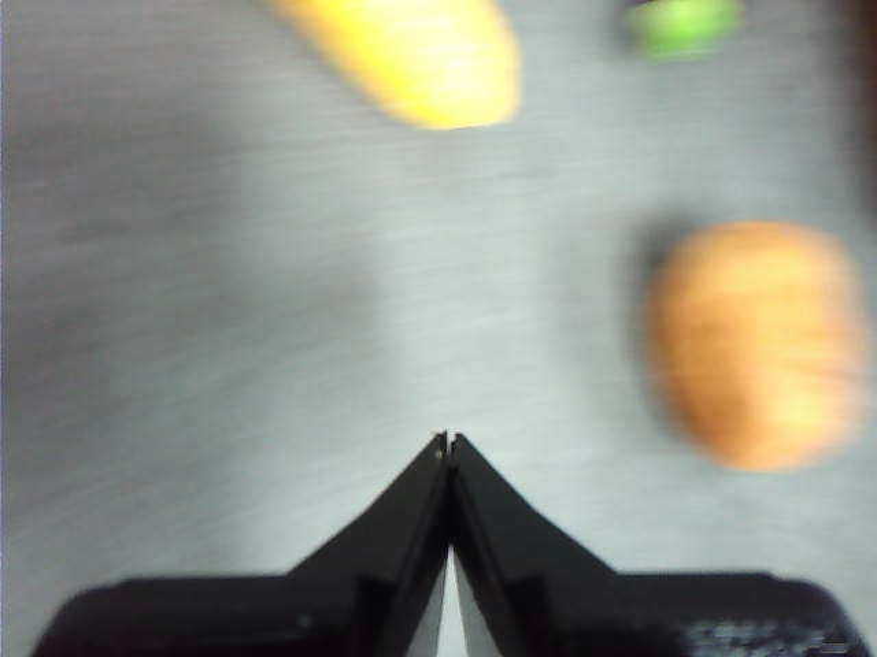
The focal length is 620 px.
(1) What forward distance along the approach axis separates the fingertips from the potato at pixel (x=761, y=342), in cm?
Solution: 8.1
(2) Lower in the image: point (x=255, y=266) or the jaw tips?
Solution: the jaw tips
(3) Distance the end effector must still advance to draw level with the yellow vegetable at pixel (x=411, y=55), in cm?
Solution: 9.5
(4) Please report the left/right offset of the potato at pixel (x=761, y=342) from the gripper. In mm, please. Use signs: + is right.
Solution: 106
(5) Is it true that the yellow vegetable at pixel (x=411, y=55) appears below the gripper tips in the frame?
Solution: no
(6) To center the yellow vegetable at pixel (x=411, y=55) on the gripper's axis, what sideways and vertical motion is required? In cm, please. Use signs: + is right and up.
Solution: [-1.1, 8.4]
